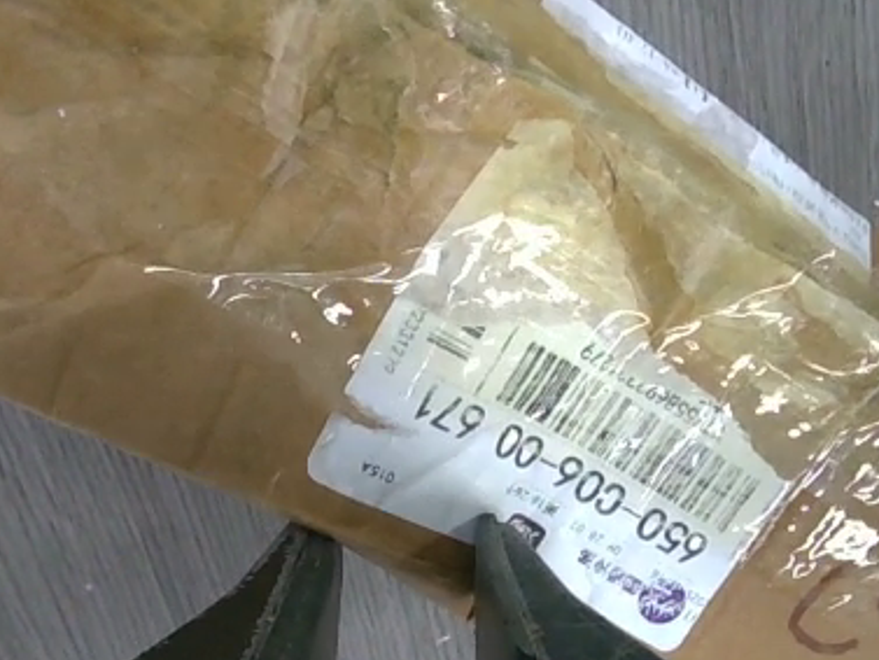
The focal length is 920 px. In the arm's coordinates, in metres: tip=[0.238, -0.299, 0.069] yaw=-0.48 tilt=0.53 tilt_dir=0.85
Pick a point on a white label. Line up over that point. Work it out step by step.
White label: at (598, 29)
Where the gripper would land: (401, 536)
Gap right in the picture ≈ 0.033 m
Gap up in the picture ≈ 0.078 m
Picture right, in the arm's axes = (cos(yaw), sin(yaw)) = (cos(-0.48), sin(-0.48)) = (0.887, -0.462)
Picture up, in the arm's axes = (-sin(yaw), cos(yaw)) = (0.462, 0.887)
Move = gap right × picture right + gap up × picture up = 0.033 × (0.887, -0.462) + 0.078 × (0.462, 0.887) = (0.065, 0.054) m
Target = tip + move = (0.238, -0.299) + (0.065, 0.054) = (0.303, -0.245) m
Length of the move = √(0.065² + 0.054²) = 0.085 m
Lined up before the move (within 0.02 m)? 0.085 ≥ 0.02, so no
